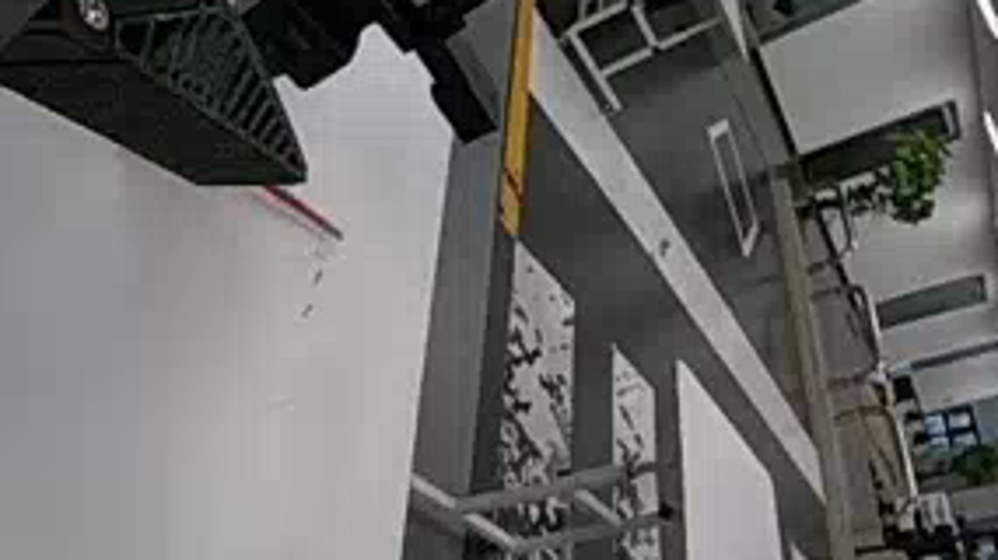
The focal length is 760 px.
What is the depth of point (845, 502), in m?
6.53
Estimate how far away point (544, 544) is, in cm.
195.7
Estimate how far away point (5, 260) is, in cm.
41.2
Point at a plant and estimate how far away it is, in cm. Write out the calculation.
Pixel: (891, 194)
Endpoints: (884, 213), (911, 133)
Span in the image = sqrt((911 - 884)**2 + (213 - 133)**2) = 84 px
Actual span ~ 86.7 cm
Depth = focal length * actual span / span in the image = 760 * 86.7 / 84 = 784.4 cm
